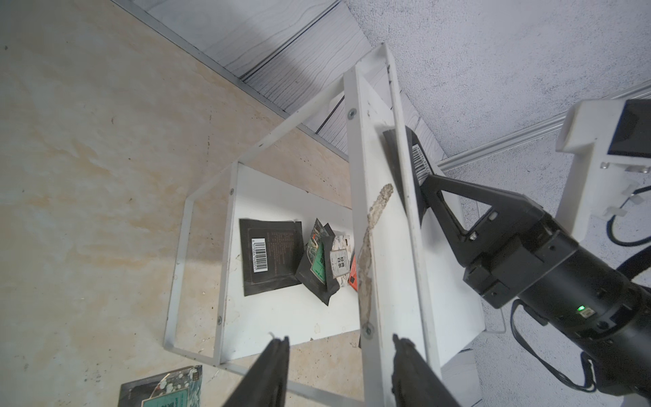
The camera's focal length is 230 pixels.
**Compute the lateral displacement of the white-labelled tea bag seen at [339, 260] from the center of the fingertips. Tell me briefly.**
Close to 10 mm to the right.

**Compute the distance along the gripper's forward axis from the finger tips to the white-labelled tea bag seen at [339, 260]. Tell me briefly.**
221 mm or so.

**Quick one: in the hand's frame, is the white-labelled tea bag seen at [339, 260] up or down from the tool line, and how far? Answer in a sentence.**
The gripper should go 128 mm down.

